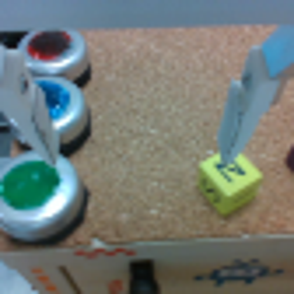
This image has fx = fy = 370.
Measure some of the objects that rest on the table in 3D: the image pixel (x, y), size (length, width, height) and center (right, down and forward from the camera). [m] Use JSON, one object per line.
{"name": "yellow cube", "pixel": [229, 187], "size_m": [0.038, 0.036, 0.035], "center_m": [0.065, 0.029, 0.295]}

